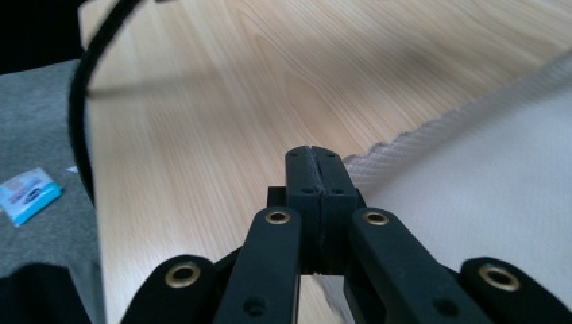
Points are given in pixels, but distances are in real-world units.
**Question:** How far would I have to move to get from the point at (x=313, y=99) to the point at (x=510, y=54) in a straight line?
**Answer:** 17.8 cm.

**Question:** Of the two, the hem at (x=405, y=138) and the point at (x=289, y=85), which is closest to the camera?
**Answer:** The hem at (x=405, y=138).

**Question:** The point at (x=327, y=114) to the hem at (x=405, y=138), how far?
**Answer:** 5.2 cm.

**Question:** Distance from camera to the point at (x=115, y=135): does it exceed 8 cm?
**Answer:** Yes.

